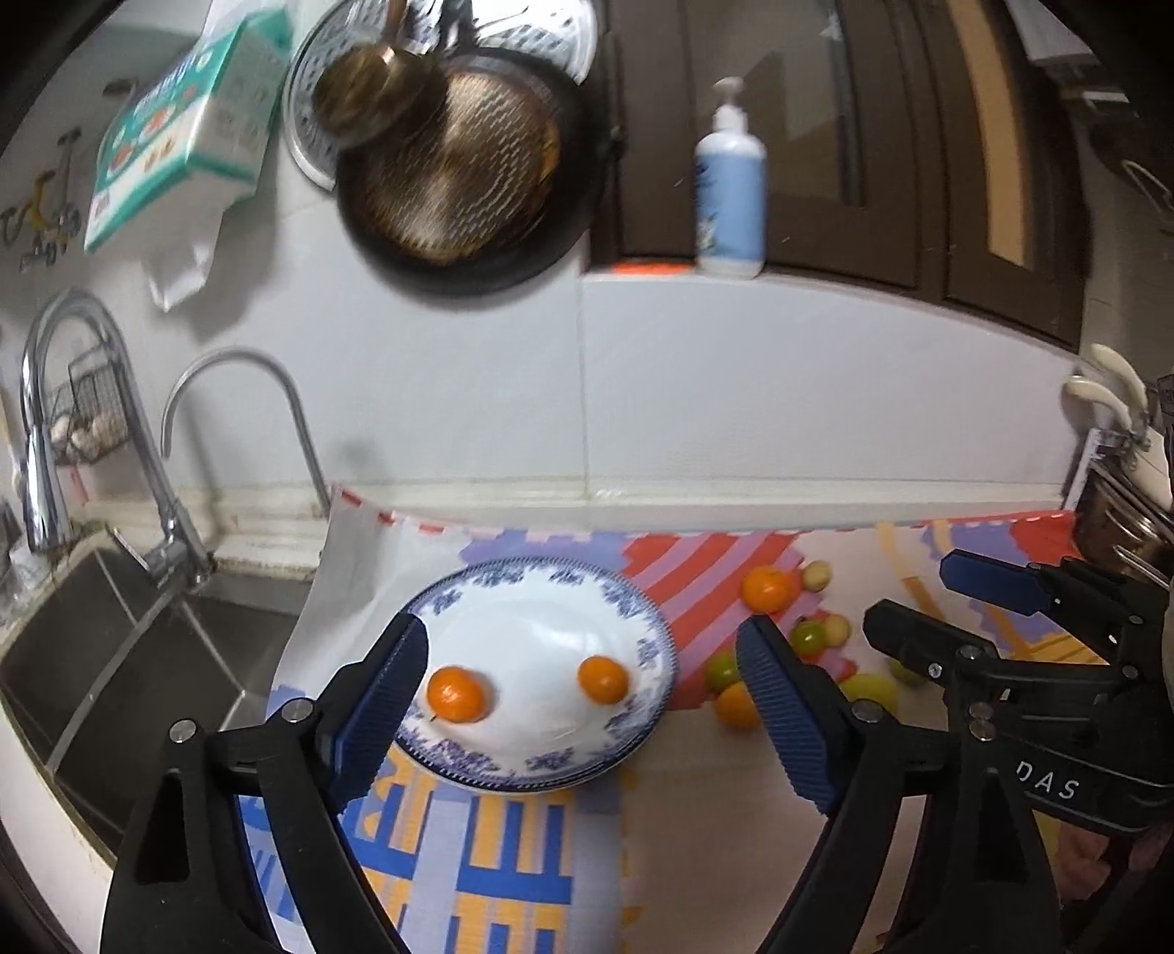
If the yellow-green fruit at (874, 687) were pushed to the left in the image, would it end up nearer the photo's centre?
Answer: yes
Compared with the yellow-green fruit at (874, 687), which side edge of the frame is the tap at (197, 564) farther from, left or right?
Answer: right
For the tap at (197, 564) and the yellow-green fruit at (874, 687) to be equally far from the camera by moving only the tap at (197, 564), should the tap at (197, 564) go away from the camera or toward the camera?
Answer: toward the camera
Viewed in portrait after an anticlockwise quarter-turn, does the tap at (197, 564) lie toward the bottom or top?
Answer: bottom
